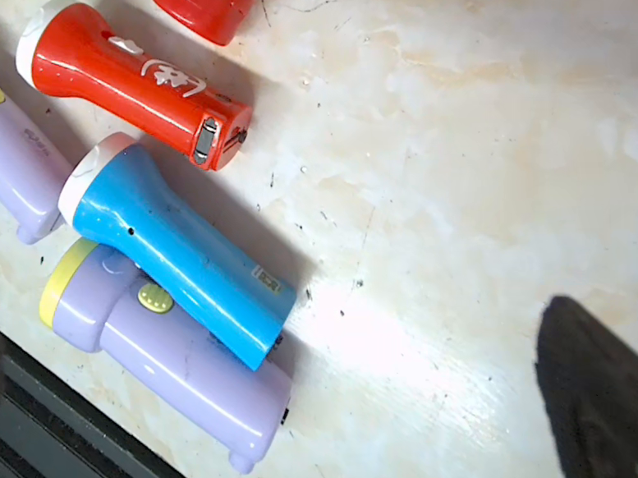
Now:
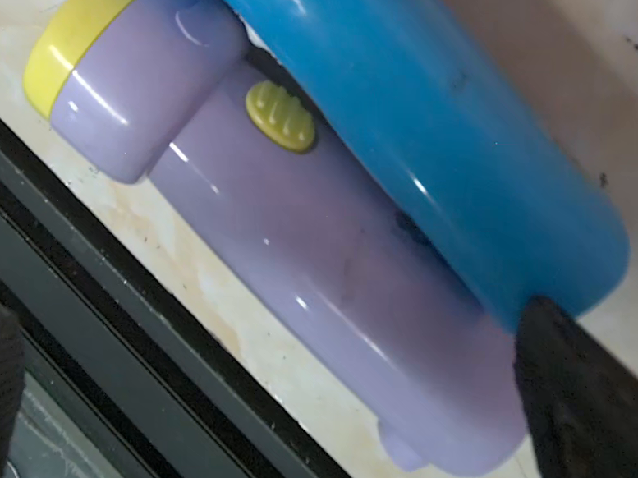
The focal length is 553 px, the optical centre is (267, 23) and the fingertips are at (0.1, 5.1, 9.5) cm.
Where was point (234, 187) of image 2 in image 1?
[135, 337]
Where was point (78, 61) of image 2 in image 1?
[61, 295]
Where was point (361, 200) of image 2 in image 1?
[191, 328]
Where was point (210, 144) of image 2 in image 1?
[124, 319]
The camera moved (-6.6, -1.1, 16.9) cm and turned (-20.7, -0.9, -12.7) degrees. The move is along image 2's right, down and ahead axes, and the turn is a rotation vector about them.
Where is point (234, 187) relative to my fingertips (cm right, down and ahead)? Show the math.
Match in image 1: (135, 337)
Lens distortion: small
Corrected for the turn = (135, 337) rotated by (20.7, 0.9, 12.7) degrees = (121, 80)
Shift in x = 121 - 234 = -113 px
Pixels from centre = 121 - 267 = -146 px
Depth = (focal length * move right - pixels from centre * move ahead) / shift = (553 * (-6.6) - (-146) * 16.9) / (-113) = (-3649.8 - (-2467.4)) / (-113) = -1182.4 / (-113) = 10.5 cm
Right of the camera ~ -0.6 cm
Down from the camera ~ 2.9 cm
Offset = (right, down, depth) - fingertips = (-0.6, 2.9, 10.5) - (0.1, 5.1, 9.5) = (-0.7, -2.2, 1.0) cm
Between the fingers? no
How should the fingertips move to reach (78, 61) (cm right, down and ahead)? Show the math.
Match in image 1: (61, 295)
Lens distortion: small, but non-square pixels can throw off triangulation
Depth ~ 10.9 cm
Right of the camera = (x - centre x) * depth / focal length = (78 - 267) * 10.9 / 553 = -3.7 cm
Down from the camera = (y - centre y) * depth / focal length = (61 - 23) * 10.9 / 553 = 0.7 cm
Offset = (right, down, depth) - fingertips = (-3.7, 0.7, 10.9) - (0.1, 5.1, 9.5) = (-3.8, -4.4, 1.4) cm
Between the fingers? no
